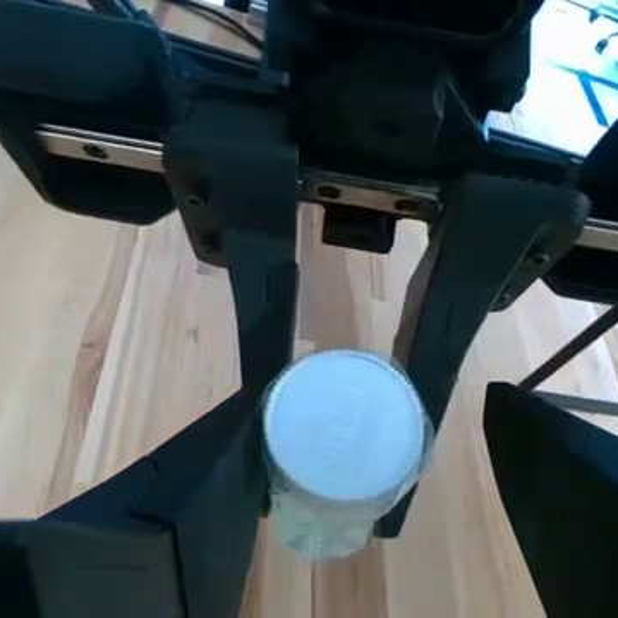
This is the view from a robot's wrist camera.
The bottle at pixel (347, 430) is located 0.025 m from the end effector's fingertips.
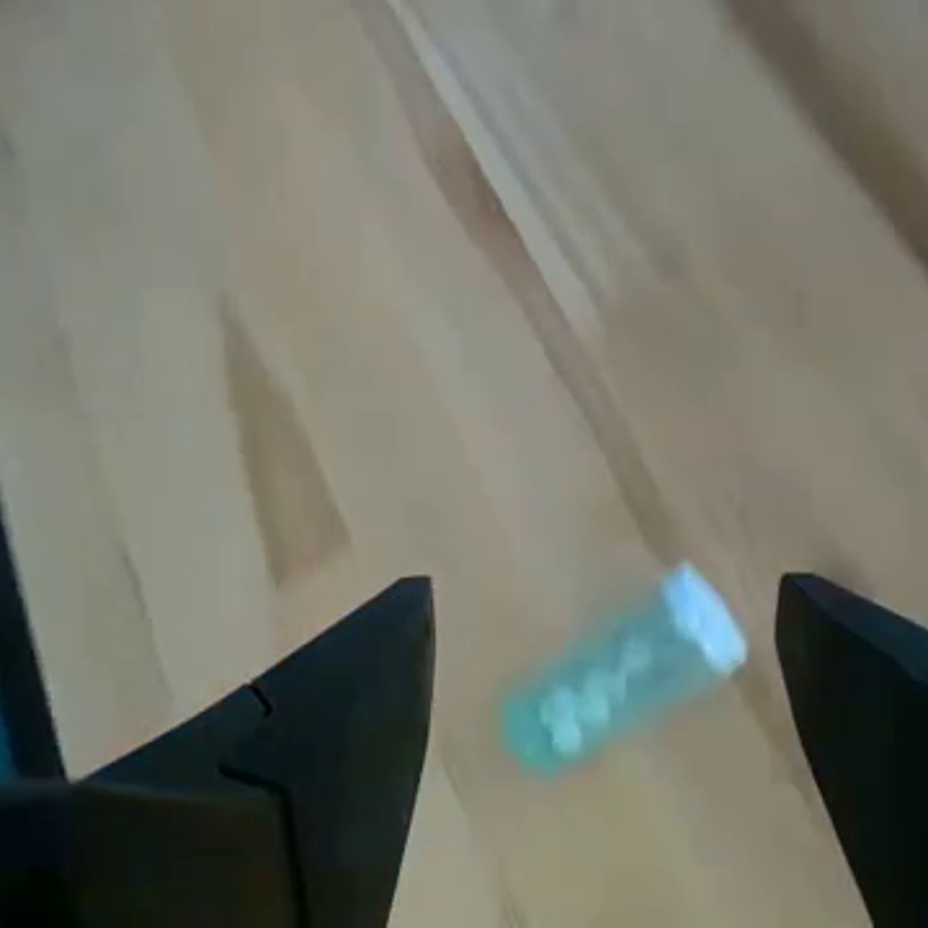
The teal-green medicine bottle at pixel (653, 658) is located 0.100 m from the end effector's fingertips.
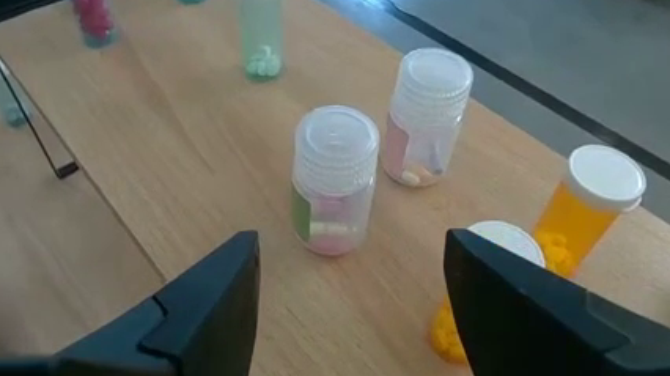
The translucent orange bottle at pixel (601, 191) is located 0.112 m from the end effector's fingertips.
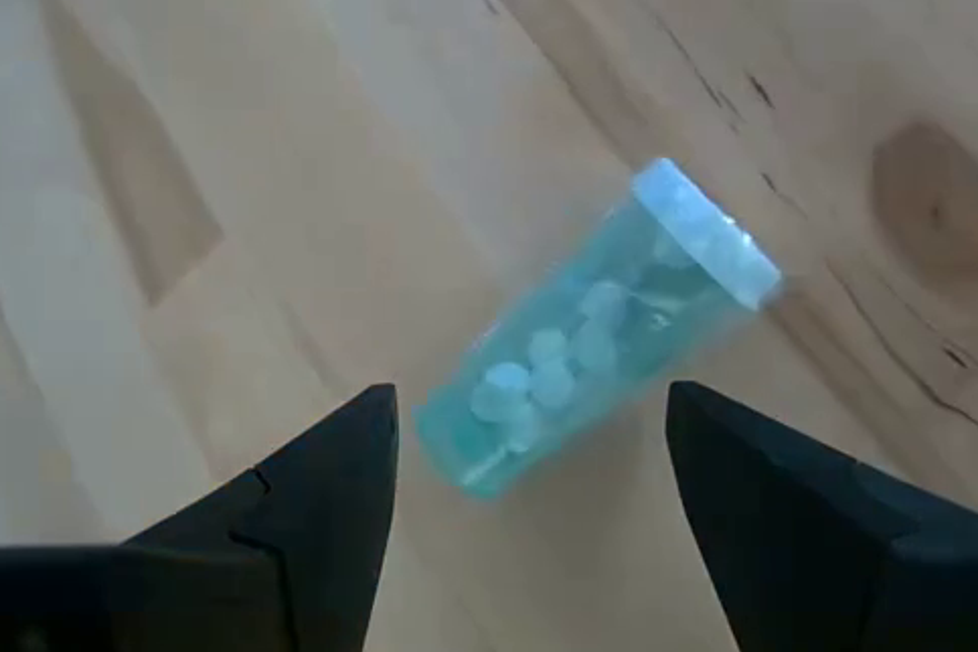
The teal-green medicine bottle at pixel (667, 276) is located 0.030 m from the end effector's fingertips.
